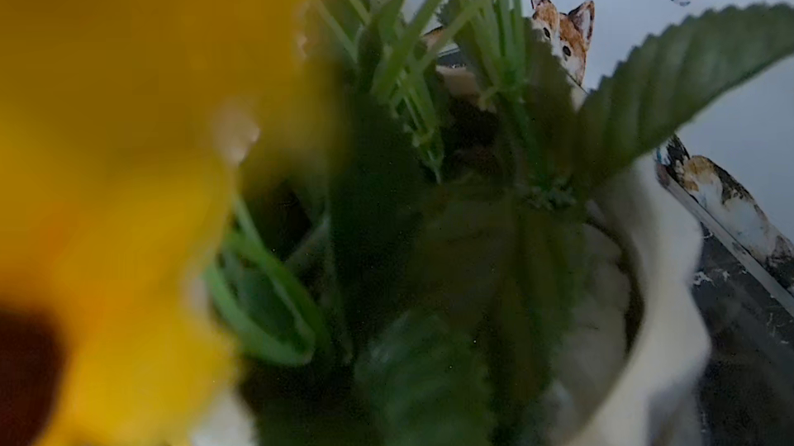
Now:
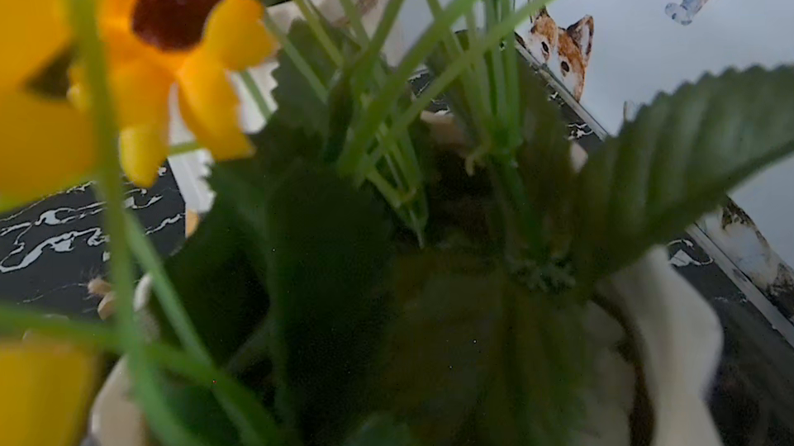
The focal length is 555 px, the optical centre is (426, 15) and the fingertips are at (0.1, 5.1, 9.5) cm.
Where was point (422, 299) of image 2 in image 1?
[443, 220]
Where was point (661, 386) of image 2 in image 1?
[650, 281]
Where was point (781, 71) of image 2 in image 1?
[751, 9]
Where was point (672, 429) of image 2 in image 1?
[658, 309]
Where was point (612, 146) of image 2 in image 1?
[608, 84]
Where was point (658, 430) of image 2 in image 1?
[646, 313]
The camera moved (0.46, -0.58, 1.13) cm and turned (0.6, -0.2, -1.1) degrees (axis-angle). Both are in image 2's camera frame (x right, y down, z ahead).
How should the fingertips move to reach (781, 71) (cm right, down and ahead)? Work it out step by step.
In image 1: (751, 9)
Lens distortion: small, but non-square pixels can throw off triangulation
Depth by eye: about 9.3 cm
Right of the camera = (x - centre x) * depth / focal length = (781 - 426) * 9.3 / 555 = 5.9 cm
Down from the camera = (y - centre y) * depth / focal length = (71 - 15) * 9.3 / 555 = 0.9 cm
Offset = (right, down, depth) - fingertips = (5.9, 0.9, 9.3) - (0.1, 5.1, 9.5) = (5.8, -4.2, -0.2) cm
Between the fingers? no
